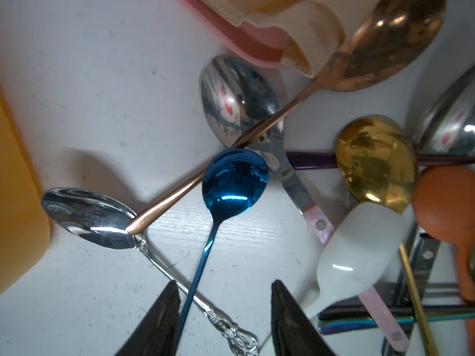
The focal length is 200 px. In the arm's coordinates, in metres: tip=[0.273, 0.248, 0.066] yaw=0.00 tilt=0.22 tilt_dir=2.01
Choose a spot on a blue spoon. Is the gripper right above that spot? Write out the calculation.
Blue spoon: pixel (234, 182)
Spot straight below the gripper: (228, 230)
Offset right in the picture ≈ 0.004 m
Offset up in the picture ≈ 0.043 m
Picture right, in the arm's axes = (cos(yaw), sin(yaw)) = (cos(0.00), sin(0.00)) = (1.000, 0.000)
Picture up, in the arm's axes = (-sin(yaw), cos(yaw)) = (0.000, 1.000)
Move = offset right · picture right + offset up · picture up = 0.004 · (1.000, 0.000) + 0.043 · (0.000, 1.000) = (0.004, 0.043) m
Goal = tip + move = (0.273, 0.248) + (0.004, 0.043) = (0.277, 0.291) m
Distance to move = √(0.004² + 0.043²) = 0.043 m
Lined up (within 0.02 m)? 0.043 ≥ 0.02, so no
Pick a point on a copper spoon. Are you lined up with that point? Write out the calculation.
Copper spoon: pixel (393, 43)
Spot straight below the gripper: (228, 230)
Offset right in the picture ≈ 0.074 m
Offset up in the picture ≈ 0.106 m
Picture right, in the arm's axes = (cos(yaw), sin(yaw)) = (cos(0.00), sin(0.00)) = (1.000, 0.000)
Picture up, in the arm's axes = (-sin(yaw), cos(yaw)) = (0.000, 1.000)
Move = offset right · picture right + offset up · picture up = 0.074 · (1.000, 0.000) + 0.106 · (0.000, 1.000) = (0.074, 0.106) m
Goal = tip + move = (0.273, 0.248) + (0.074, 0.106) = (0.347, 0.354) m
Distance to move = √(0.074² + 0.106²) = 0.129 m
Lined up (within 0.02 m)? 0.129 ≥ 0.02, so no
